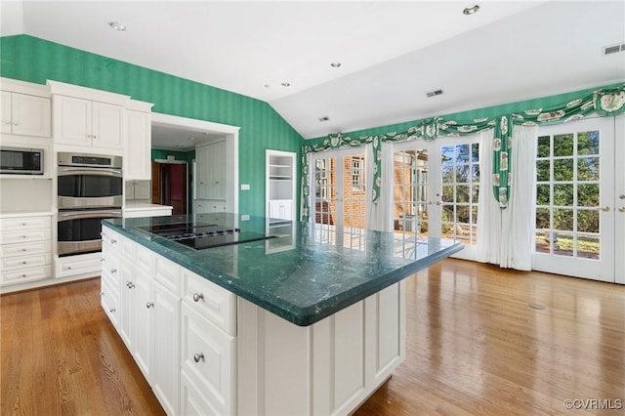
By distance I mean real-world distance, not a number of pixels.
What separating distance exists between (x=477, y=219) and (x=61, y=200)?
17.6 feet

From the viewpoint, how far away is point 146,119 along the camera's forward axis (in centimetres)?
404

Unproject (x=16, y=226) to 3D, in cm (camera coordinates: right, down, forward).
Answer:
(-310, 19, 314)

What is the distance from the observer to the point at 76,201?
11.2 feet

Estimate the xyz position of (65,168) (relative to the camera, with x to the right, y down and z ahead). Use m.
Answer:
(-2.74, -0.44, 3.33)

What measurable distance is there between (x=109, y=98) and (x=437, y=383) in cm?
433

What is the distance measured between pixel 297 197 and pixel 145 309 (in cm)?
530

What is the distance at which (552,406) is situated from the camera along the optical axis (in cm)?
150

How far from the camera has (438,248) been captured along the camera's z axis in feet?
4.46

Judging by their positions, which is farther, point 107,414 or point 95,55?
point 95,55

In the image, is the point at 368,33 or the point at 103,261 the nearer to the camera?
the point at 103,261

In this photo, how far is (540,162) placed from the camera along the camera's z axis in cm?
397

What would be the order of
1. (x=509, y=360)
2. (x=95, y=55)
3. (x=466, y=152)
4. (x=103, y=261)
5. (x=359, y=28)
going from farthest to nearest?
(x=466, y=152) > (x=95, y=55) > (x=359, y=28) > (x=103, y=261) > (x=509, y=360)

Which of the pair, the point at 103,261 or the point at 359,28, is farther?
the point at 359,28

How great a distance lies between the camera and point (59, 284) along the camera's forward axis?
3445 millimetres

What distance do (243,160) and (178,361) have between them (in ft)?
15.4

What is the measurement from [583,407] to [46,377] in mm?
2902

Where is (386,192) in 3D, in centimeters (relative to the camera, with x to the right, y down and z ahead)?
(134, -27, 545)

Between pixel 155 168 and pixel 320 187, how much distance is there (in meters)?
4.41

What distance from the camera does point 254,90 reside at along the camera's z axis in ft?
17.3

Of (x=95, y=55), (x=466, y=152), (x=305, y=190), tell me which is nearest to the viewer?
(x=95, y=55)

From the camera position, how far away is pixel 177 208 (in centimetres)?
802

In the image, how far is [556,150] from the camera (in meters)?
3.86
